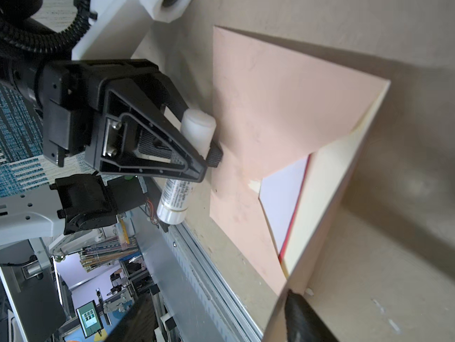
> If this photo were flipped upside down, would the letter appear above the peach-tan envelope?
Yes.
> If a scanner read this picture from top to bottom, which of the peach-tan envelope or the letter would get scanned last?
The letter.
